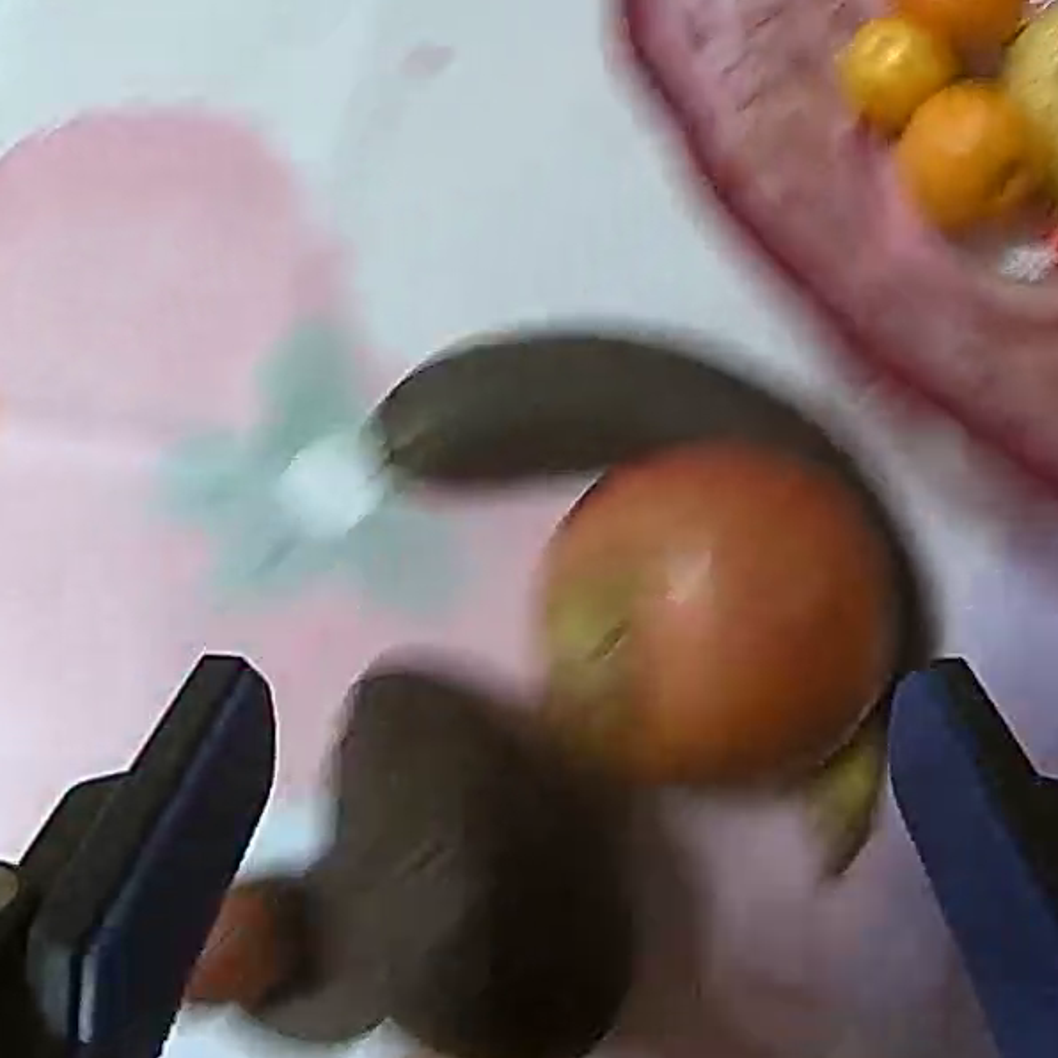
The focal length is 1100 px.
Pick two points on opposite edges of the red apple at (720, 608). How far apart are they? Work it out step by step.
Actual size ≈ 6.4 cm
Opposite edges: (720, 442), (720, 790)
Apparent size = 790 - 442 = 348 px
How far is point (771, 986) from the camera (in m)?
0.209
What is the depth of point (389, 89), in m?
0.294
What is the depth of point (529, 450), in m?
0.234
